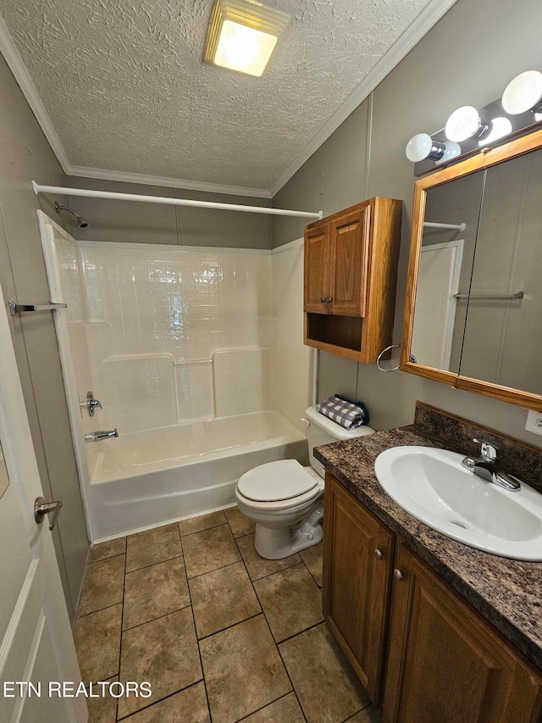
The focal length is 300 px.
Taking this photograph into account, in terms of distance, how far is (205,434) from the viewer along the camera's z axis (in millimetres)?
2773

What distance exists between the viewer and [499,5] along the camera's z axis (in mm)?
919

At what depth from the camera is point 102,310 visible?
243 cm

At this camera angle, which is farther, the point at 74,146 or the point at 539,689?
the point at 74,146

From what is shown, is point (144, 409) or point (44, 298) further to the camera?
point (144, 409)

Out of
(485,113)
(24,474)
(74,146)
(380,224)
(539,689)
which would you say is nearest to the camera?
(539,689)

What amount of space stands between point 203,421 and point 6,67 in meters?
2.43

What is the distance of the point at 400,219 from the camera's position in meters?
1.32

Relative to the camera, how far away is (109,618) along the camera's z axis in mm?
1434

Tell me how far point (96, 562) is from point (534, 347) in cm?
236

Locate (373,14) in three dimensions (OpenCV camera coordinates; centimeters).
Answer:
(37, -126, 108)

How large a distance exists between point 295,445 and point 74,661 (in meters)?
1.61

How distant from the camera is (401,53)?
123cm

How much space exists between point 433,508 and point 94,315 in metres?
2.59

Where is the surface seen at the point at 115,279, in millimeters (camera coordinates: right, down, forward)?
(-1280, -677, 2436)

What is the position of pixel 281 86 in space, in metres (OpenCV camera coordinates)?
(0.05, -1.31, 1.41)

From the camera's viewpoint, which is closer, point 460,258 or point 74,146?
point 460,258

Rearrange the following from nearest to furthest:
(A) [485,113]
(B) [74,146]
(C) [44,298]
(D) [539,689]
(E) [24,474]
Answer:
(D) [539,689]
(E) [24,474]
(A) [485,113]
(C) [44,298]
(B) [74,146]

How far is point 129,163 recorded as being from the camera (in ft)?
7.00

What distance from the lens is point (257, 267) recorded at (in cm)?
282

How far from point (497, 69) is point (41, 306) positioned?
1889 millimetres

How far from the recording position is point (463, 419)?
1.12 meters

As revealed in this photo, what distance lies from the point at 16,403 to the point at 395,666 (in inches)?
51.7
